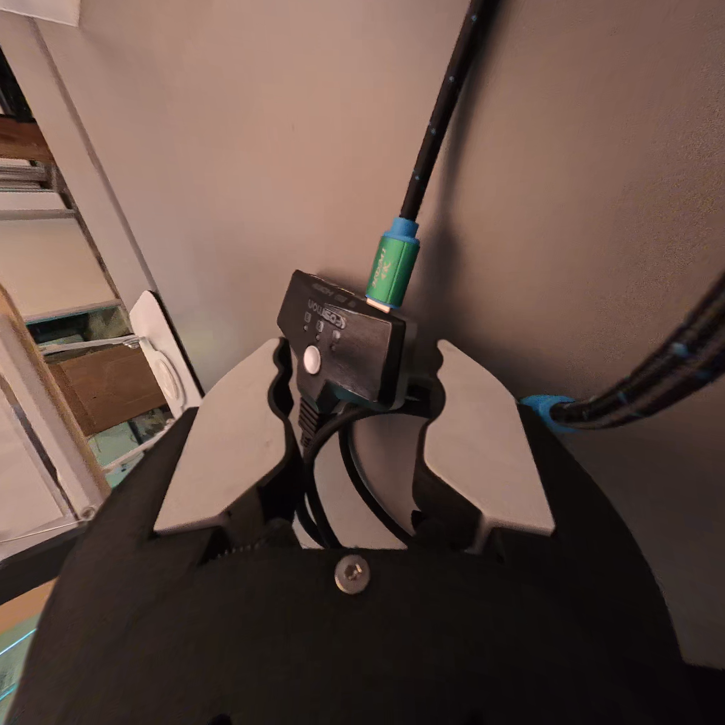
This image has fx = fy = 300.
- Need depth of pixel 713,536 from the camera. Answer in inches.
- 4.0 inches
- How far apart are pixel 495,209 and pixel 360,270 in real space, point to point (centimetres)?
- 7.0 centimetres
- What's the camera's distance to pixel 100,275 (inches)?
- 127.8 inches
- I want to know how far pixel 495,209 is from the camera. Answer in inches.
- 4.4 inches
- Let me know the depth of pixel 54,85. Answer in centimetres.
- 33.8 centimetres
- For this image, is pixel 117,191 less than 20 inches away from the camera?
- yes
